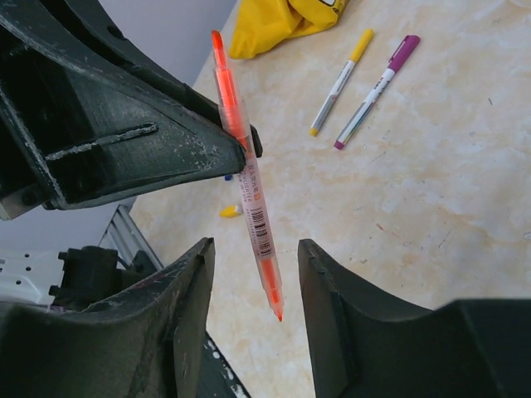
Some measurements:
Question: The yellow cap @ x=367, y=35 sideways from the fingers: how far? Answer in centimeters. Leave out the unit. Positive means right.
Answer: +12.7

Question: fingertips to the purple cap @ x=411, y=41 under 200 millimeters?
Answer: No

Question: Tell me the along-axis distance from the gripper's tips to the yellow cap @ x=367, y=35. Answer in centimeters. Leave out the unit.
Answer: 31.8

